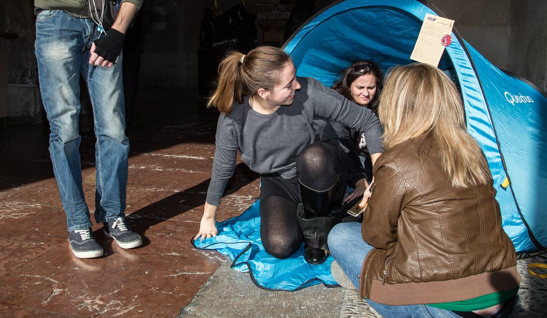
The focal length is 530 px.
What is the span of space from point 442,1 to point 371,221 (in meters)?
3.23

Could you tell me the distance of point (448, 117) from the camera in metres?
1.72

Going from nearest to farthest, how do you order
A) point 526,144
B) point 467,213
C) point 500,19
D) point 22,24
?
point 467,213
point 526,144
point 500,19
point 22,24

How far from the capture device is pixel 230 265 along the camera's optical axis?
97.8 inches

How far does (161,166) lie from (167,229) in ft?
4.89

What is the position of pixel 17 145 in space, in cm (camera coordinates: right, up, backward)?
(-248, 13, -519)

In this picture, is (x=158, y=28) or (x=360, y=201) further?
(x=158, y=28)

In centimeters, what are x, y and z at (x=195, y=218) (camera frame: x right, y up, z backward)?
(-46, -35, -312)

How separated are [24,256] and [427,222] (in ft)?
6.27

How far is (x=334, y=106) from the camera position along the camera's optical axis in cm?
249

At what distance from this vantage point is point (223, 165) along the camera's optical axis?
8.24ft

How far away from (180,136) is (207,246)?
326cm

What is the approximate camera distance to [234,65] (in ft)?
8.05

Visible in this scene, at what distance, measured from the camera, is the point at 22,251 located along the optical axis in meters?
2.61

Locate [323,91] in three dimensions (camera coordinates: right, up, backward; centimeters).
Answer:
(24, 32, -252)

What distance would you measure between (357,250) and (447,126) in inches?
21.4

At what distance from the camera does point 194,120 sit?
693 cm

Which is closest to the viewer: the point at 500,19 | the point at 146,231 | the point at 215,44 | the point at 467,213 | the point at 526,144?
the point at 467,213

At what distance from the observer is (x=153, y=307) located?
2094mm

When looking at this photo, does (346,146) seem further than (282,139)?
Yes

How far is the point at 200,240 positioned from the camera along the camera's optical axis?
8.82 feet

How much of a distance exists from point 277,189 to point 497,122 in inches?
41.8

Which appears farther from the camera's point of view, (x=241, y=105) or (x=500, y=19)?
(x=500, y=19)
